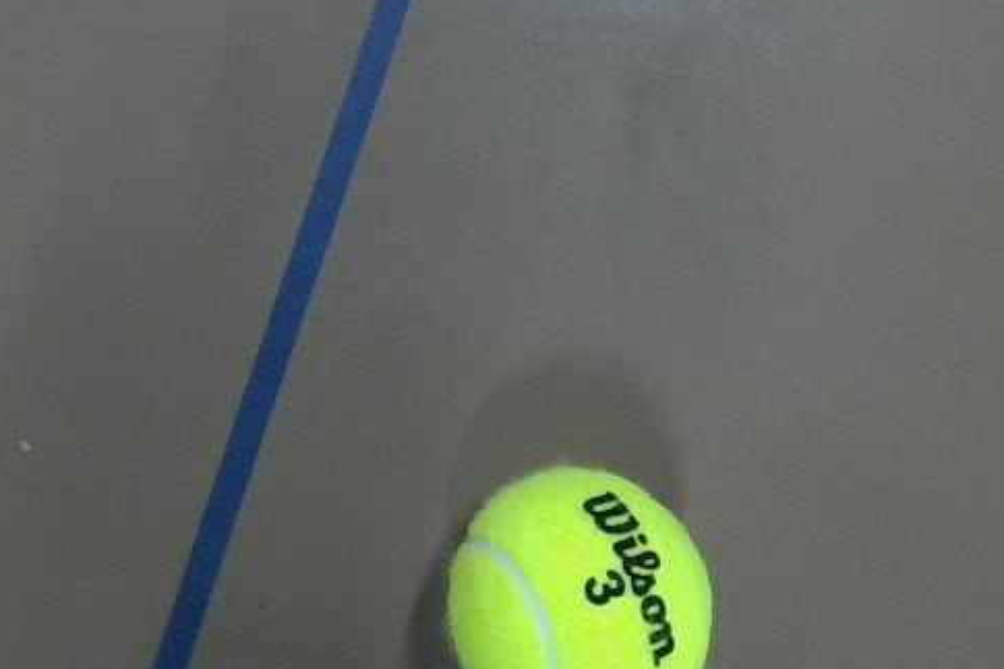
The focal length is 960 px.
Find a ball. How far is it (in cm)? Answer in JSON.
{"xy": [578, 583], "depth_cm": 22.4}
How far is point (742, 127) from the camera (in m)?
0.292
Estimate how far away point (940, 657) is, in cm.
28.5
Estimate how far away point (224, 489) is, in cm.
28.9
